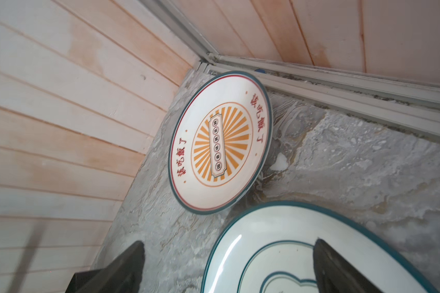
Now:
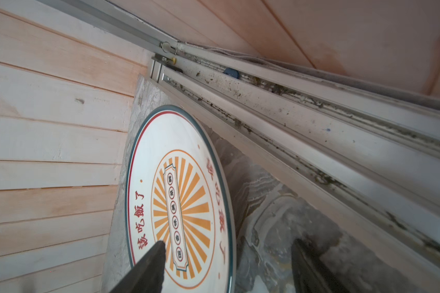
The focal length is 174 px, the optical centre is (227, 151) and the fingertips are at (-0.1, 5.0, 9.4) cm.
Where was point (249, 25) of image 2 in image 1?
[283, 35]
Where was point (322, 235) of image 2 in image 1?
[316, 116]
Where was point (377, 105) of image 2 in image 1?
[344, 78]
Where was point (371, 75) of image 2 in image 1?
[341, 64]
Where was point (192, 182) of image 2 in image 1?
[236, 117]
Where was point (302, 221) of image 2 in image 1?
[307, 114]
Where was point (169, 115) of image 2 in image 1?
[226, 79]
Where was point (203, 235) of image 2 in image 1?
[242, 144]
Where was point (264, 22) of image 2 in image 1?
[292, 32]
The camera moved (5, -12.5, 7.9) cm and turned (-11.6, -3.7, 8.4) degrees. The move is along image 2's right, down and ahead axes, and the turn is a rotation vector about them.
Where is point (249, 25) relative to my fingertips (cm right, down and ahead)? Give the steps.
Match in image 1: (283, 35)
Lens distortion: small, but non-square pixels can throw off triangulation
Estimated depth ≈ 11.3 cm
Right of the camera ≈ 1.5 cm
Down from the camera ≈ -7.7 cm
Offset = (right, down, depth) - fingertips = (1.5, -7.7, 11.3) - (-0.1, 5.0, 9.4) = (1.6, -12.7, 1.9) cm
Between the fingers? no
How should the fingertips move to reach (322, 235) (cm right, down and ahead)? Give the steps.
Match in image 1: (316, 116)
Lens distortion: small
With the camera's turn undone = (316, 116) rotated by (11.6, 3.7, -8.4) degrees = (328, 60)
Disparity in y = 60 - 235 = -175 px
Pixels from centre = 60 - 151 = -91 px
Depth = (focal length · move down - pixels from centre · move ahead) / disparity = (174 · (-12.5) - (-91) · 7.9) / (-175) = (-2175 - (-718.9)) / (-175) = -1456.1 / (-175) = 8.3 cm
Right of the camera ≈ 4.6 cm
Down from the camera ≈ 3.8 cm
Offset = (right, down, depth) - fingertips = (4.6, 3.8, 8.3) - (-0.1, 5.0, 9.4) = (4.7, -1.2, -1.1) cm
Between the fingers? maybe
